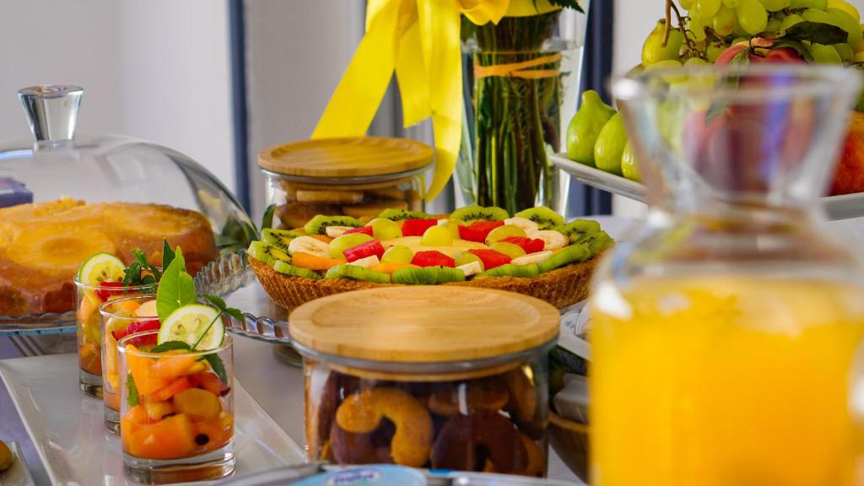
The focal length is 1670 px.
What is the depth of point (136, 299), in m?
1.132
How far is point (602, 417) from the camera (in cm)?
74.9
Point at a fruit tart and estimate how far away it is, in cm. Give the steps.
Location: (432, 252)
Edges: (251, 257), (611, 245)
Size in the image = sqrt((611 - 251)^2 + (257 - 245)^2) = 360 px
Real size: about 26.5 cm
Depth = focal length * real size / size in the image = 1670 * 26.5 / 360 = 122.9 cm
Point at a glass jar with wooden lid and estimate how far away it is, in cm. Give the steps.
Location: (427, 379)
Edges: (305, 369), (546, 386)
Size in the image = sqrt((546 - 305)^2 + (386 - 369)^2) = 242 px
Real size: about 12.8 cm
Depth = focal length * real size / size in the image = 1670 * 12.8 / 242 = 88.3 cm
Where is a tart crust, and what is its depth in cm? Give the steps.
Location: (537, 286)
Edges: (261, 283), (588, 283)
Size in the image = 588 - 261 = 327 px
Real size: about 23.3 cm
Depth = focal length * real size / size in the image = 1670 * 23.3 / 327 = 119.0 cm
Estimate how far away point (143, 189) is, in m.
1.470
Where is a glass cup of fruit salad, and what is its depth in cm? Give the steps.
Location: (178, 400)
Edges: (173, 481), (185, 306)
Size in the image = sqrt((185 - 173)^2 + (481 - 306)^2) = 175 px
Real size: about 10.7 cm
Depth = focal length * real size / size in the image = 1670 * 10.7 / 175 = 102.1 cm
